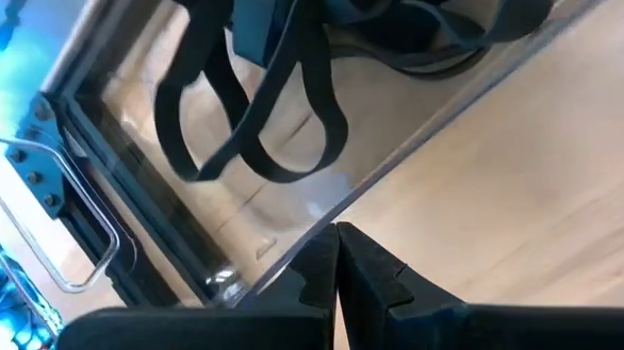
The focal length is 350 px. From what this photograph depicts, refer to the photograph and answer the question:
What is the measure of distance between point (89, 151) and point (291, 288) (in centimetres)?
20.3

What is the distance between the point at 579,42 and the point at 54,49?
28.4cm

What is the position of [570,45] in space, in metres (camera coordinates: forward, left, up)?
(0.141, -0.105, 0.053)

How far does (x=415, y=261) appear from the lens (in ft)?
0.57

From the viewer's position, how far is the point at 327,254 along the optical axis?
0.264 feet

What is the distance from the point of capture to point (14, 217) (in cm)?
25.4

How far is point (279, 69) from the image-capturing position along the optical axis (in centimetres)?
14.1

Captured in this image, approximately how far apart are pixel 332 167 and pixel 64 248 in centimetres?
20.1

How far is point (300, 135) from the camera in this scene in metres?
0.18

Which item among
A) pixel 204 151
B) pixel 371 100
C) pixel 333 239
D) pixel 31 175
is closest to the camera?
pixel 333 239

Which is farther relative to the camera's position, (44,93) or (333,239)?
(44,93)

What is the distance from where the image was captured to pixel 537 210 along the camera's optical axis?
153mm

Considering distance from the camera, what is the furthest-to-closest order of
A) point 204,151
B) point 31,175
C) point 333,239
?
point 31,175, point 204,151, point 333,239

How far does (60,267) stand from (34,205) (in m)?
0.05

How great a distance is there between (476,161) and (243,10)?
0.394 feet

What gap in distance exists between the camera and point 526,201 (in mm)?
154

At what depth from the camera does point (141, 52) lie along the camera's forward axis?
0.21 metres

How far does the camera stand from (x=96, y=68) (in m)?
0.21

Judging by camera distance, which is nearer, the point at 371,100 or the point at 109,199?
the point at 371,100

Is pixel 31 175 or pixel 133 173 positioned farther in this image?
pixel 31 175

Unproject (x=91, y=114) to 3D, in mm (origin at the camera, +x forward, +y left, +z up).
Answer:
(210, 137, 38)

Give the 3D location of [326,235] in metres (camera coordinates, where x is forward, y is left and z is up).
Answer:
(0.093, -0.004, -0.016)

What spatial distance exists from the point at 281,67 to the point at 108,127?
0.14 m
